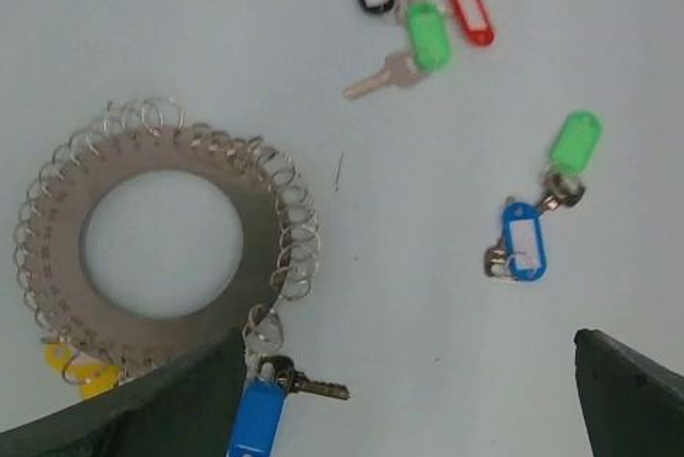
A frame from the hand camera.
Does the green tag at column 580, row 134 come after or before the image centre in a right-to-left scan? before
Which side of the red tag at column 471, row 12 is the midpoint between the red tag at column 471, row 12 and the green tag at column 580, row 134, left or right? right
Would turning the camera right reduce the error in centring the red tag at column 471, row 12? yes
If this image loads line by line from the top down, which of the red tag at column 471, row 12 or the green tag at column 580, row 134 appears on screen first? the red tag
